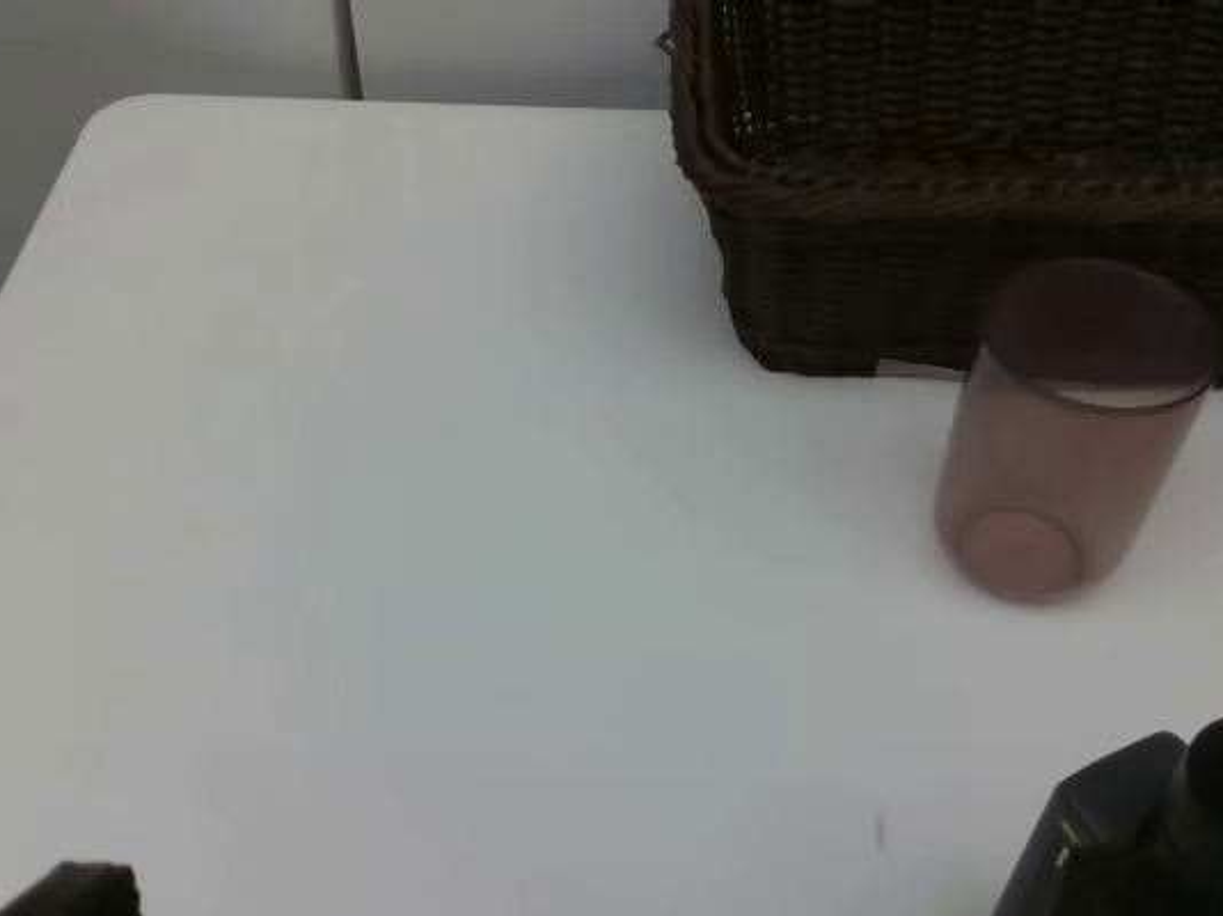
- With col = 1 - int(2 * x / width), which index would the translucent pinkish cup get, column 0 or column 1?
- Column 0.
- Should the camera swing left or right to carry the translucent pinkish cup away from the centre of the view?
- Left.
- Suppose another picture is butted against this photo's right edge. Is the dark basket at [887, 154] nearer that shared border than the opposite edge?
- Yes.
